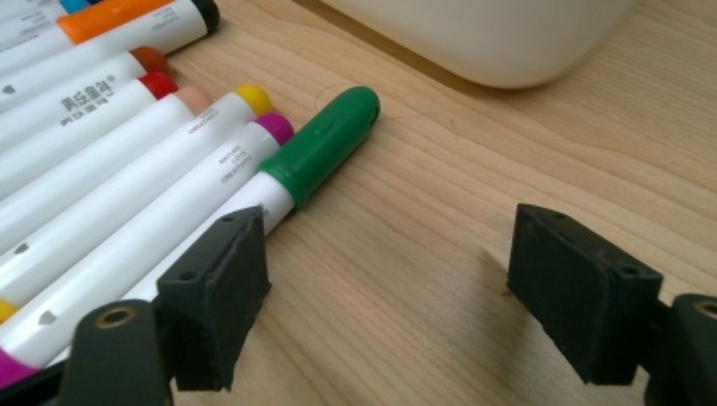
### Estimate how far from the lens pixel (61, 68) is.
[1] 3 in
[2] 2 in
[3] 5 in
3

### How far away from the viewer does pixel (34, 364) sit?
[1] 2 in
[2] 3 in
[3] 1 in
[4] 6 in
2

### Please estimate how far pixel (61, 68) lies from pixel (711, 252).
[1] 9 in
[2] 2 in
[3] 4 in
1

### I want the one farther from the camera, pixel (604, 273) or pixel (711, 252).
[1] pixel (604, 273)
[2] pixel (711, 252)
2

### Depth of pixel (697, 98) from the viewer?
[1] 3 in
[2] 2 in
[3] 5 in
3

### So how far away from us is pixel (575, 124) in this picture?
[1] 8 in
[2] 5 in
2

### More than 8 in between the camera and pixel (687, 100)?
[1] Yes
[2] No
2

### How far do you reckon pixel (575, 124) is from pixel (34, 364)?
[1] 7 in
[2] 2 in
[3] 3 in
1

